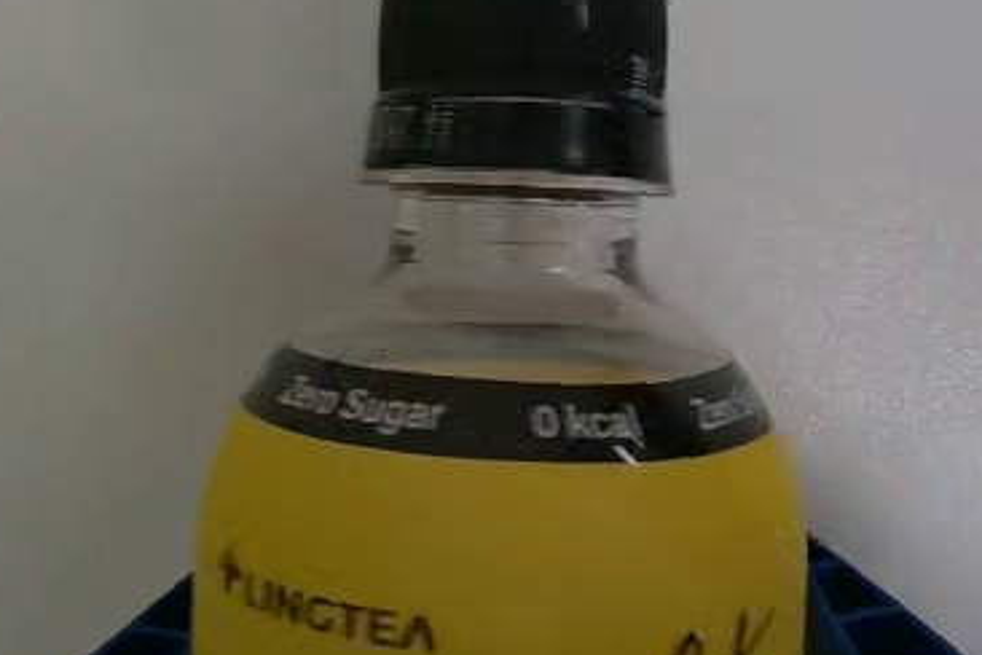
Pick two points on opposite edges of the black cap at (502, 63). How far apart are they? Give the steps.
True size ≈ 3.0 cm
Opposite edges: (378, 58), (662, 71)
Size in pixels = √((662 − 378)² + (71 − 58)²) = 284 px
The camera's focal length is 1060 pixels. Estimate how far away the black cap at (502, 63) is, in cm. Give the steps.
Distance = focal length × true size ÷ size in pixels = 1060 × 3.0 ÷ 284 = 11.2 cm
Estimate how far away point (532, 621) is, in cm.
9.3
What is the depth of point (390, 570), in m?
0.09
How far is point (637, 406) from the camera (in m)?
0.10
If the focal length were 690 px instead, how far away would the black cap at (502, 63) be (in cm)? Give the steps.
Distance = focal length × true size ÷ size in pixels = 690 × 3.0 ÷ 284 = 7.3 cm
